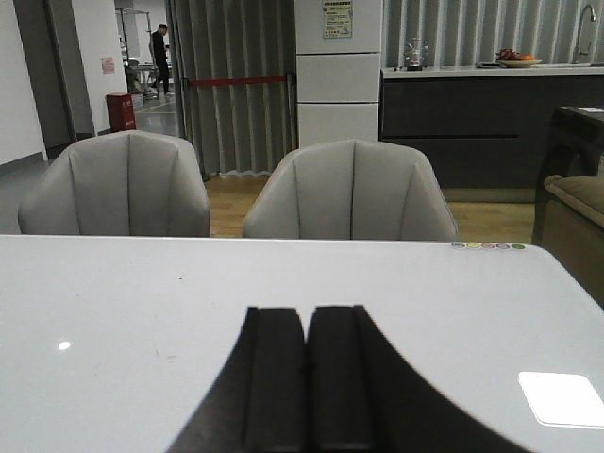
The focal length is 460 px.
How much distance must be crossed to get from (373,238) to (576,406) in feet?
2.021

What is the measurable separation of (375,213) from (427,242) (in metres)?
0.146

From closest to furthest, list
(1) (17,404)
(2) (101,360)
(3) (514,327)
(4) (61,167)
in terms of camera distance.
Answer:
(1) (17,404)
(2) (101,360)
(3) (514,327)
(4) (61,167)

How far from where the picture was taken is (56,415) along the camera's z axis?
519mm

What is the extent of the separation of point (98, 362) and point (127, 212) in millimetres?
757

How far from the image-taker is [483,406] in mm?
520

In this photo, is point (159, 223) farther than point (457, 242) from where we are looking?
Yes

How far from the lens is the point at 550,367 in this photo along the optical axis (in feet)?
1.897

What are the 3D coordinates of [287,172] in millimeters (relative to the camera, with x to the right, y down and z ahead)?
(-28, -104, 1114)

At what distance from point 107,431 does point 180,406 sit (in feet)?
0.256

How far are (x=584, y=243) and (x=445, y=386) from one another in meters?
1.130

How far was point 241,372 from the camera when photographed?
0.090 meters

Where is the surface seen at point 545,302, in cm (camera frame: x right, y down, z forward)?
(38.0, 13.4, 72.1)

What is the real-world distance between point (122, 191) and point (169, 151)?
178 millimetres

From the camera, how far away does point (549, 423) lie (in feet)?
1.623

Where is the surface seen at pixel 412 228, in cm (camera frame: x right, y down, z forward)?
(25.4, 3.0, 103.6)

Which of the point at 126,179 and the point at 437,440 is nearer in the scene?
the point at 437,440

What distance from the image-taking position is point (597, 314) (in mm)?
684

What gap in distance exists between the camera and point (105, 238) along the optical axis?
0.996 meters

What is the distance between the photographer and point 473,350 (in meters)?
0.612

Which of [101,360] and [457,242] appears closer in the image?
[101,360]

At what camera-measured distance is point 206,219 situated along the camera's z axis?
117.9 centimetres

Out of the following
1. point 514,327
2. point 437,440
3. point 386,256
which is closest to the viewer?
point 437,440
